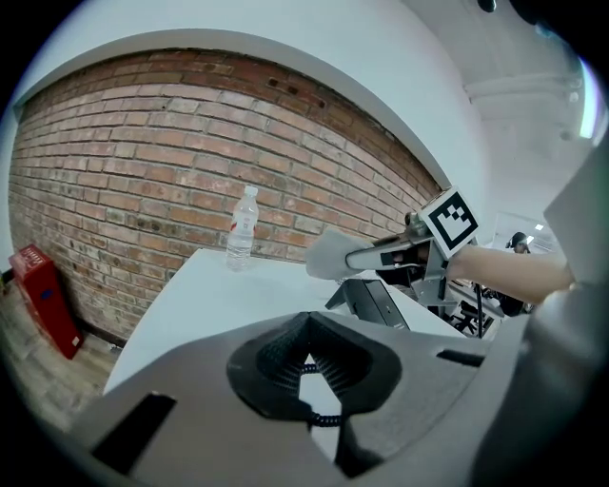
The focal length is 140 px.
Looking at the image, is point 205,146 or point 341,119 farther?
point 341,119

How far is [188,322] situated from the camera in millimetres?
174

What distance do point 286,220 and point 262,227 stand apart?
9.2cm

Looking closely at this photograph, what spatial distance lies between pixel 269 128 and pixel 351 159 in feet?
1.106

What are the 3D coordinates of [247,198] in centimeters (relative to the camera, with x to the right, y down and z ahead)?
(-14.6, -11.2, 33.9)

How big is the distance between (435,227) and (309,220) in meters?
0.436

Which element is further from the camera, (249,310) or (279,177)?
(279,177)

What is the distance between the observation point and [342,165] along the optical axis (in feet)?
1.721

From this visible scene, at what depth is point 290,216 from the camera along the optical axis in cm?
51.3

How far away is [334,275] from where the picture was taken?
0.258 metres

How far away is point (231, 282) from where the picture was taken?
1.050ft

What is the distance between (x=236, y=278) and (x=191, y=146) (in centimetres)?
43.5

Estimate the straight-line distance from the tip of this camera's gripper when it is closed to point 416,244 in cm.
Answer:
14.6

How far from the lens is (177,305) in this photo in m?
0.191

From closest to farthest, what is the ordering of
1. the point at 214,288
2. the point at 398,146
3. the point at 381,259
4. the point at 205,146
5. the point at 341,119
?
the point at 381,259 < the point at 214,288 < the point at 205,146 < the point at 341,119 < the point at 398,146

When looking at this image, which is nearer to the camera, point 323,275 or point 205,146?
point 323,275

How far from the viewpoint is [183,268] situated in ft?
0.960

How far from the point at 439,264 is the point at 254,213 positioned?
14.86 inches

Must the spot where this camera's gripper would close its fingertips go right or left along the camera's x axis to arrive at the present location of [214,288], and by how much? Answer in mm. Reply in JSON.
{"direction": "left", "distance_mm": 209}

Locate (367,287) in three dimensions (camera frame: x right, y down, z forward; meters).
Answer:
(0.133, 0.097, 0.287)

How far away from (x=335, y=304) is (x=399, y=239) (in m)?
0.209

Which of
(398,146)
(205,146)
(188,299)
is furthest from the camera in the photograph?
(398,146)

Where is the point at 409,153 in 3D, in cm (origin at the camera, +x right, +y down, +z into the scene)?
(58.2, -50.1, 62.7)

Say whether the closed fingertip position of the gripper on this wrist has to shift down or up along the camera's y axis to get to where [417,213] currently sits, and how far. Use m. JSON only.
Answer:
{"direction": "up", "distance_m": 0.099}

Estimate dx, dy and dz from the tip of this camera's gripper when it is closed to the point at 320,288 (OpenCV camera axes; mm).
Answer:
(37, 91, 325)

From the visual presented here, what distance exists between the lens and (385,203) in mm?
656

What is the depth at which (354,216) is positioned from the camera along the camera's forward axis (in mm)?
611
